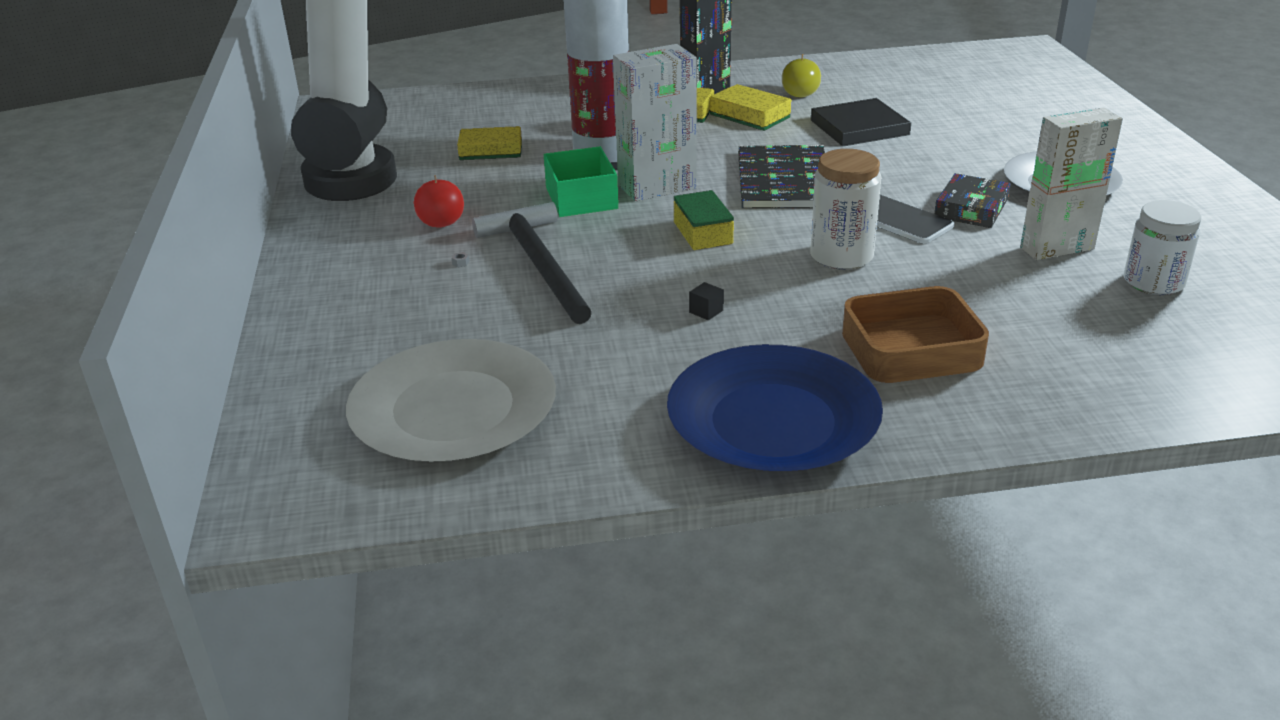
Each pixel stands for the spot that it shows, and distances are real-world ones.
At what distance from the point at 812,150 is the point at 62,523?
1.547 meters

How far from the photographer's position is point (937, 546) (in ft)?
6.771

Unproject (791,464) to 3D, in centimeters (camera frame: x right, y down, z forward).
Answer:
(14.3, 9.9, 109.6)

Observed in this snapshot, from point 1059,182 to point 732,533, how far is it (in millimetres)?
956

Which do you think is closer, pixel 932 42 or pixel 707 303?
pixel 707 303

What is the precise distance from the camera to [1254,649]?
1.849 meters

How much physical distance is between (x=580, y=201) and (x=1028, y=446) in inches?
27.41

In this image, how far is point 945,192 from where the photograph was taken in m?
1.541

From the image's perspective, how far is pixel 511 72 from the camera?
4119 mm

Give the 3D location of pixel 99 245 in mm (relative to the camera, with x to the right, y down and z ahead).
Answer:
(-1447, -307, 3107)

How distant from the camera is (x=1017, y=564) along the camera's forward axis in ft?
6.631

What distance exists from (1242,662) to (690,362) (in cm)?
115.5

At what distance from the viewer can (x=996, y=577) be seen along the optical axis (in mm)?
1997

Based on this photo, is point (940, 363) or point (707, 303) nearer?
point (940, 363)

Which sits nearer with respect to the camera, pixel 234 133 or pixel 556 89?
pixel 234 133

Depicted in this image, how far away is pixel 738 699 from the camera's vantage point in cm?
179.5

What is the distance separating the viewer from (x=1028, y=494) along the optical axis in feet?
7.128
